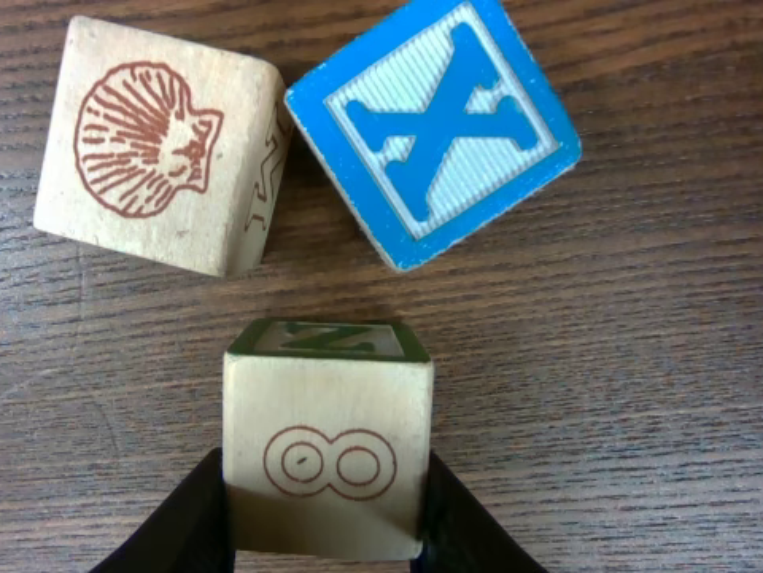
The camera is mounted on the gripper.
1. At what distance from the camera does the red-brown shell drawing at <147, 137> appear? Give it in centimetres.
About 7.0 centimetres from the camera.
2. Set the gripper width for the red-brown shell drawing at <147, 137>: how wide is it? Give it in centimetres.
Maybe 1.9 centimetres.
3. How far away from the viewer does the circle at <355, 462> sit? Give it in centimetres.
The depth is 7.7 centimetres.
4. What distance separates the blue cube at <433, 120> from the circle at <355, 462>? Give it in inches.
Around 2.0 inches, point to point.
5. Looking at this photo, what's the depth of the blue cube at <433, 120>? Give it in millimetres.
It's roughly 67 millimetres from the lens.
